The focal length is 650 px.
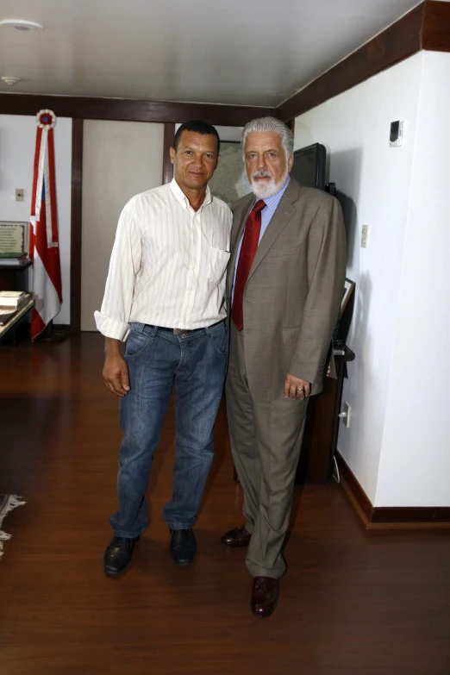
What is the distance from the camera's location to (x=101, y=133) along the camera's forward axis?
609cm

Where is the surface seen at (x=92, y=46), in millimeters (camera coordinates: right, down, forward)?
(-736, -1621, 3590)

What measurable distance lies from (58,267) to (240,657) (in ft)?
14.9

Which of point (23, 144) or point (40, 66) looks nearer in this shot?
point (40, 66)

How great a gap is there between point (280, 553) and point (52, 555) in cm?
89

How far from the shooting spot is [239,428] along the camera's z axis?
2.47 meters

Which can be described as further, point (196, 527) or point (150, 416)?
point (196, 527)

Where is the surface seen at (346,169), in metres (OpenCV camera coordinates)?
(0.65, -0.90, 3.46)

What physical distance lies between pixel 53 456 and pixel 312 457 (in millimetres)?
1370

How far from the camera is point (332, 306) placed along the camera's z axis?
2.12 m

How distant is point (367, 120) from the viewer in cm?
315

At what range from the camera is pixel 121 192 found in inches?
247

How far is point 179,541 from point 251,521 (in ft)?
0.97

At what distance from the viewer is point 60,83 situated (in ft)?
16.8

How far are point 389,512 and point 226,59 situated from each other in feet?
8.71

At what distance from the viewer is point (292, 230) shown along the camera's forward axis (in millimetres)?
2148

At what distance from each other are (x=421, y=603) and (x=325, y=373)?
909 millimetres

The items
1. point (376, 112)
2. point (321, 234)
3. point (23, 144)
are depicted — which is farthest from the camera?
point (23, 144)

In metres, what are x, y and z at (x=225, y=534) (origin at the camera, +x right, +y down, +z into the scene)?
(0.00, 0.82, 2.69)

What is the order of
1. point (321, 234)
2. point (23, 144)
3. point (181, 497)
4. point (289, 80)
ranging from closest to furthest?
point (321, 234) → point (181, 497) → point (289, 80) → point (23, 144)

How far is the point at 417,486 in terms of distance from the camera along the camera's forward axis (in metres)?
2.88

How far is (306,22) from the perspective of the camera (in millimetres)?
2832
